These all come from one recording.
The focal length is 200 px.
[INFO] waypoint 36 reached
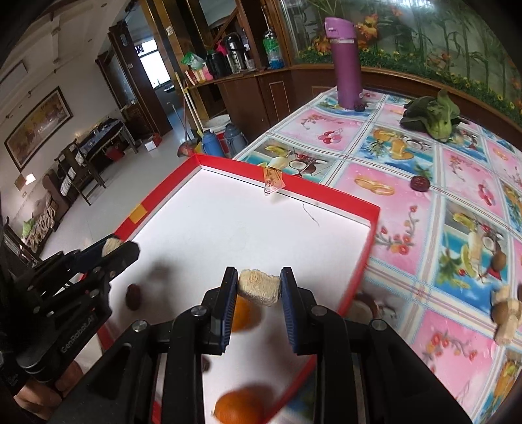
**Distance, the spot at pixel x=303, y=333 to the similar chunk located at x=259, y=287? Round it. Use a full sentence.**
As the crow flies, the spot at pixel x=303, y=333 to the similar chunk located at x=259, y=287 is 4 cm.

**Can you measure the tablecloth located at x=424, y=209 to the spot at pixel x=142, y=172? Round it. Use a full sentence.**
A string stretched from the tablecloth located at x=424, y=209 to the spot at pixel x=142, y=172 would measure 273 cm.

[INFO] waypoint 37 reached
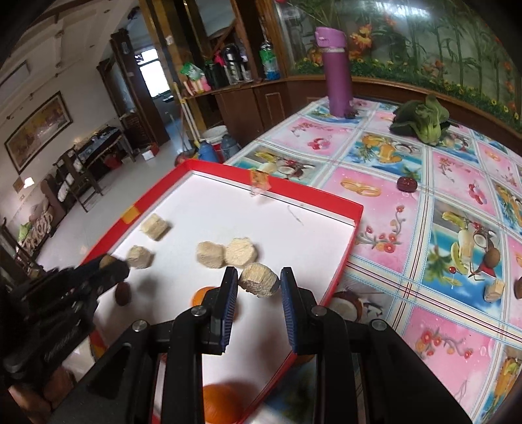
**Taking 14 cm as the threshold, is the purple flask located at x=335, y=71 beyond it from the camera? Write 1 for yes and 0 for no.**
1

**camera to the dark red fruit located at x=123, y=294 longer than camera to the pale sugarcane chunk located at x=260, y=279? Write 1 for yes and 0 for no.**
1

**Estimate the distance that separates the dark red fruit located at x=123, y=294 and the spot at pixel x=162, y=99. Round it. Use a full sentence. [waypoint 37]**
The segment joining the dark red fruit located at x=123, y=294 and the spot at pixel x=162, y=99 has a length of 472 cm.

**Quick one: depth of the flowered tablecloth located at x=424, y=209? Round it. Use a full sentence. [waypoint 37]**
The flowered tablecloth located at x=424, y=209 lies at roughly 17 cm from the camera.

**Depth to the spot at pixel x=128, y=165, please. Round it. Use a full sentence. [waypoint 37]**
The camera is separated from the spot at pixel x=128, y=165 by 290 cm.

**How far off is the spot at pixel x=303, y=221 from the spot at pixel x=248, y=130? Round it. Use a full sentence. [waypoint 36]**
The actual distance between the spot at pixel x=248, y=130 and the spot at pixel x=303, y=221 is close to 157 cm.

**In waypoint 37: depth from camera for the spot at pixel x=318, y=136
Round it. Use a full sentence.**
Relative to the camera, the spot at pixel x=318, y=136 sits at a depth of 34 cm.

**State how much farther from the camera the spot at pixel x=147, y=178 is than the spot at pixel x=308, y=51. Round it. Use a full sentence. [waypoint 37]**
Depth-wise, the spot at pixel x=147, y=178 exceeds the spot at pixel x=308, y=51 by 130 cm.

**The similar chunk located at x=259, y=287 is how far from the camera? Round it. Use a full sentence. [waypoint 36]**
The distance from the camera to the similar chunk located at x=259, y=287 is 11 cm.

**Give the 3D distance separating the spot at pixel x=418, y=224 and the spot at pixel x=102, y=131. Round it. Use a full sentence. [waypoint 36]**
The spot at pixel x=102, y=131 lies at a distance from the spot at pixel x=418, y=224 of about 391 cm.

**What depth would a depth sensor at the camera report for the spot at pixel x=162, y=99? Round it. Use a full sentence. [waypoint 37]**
The distance between the camera and the spot at pixel x=162, y=99 comes out to 347 cm.

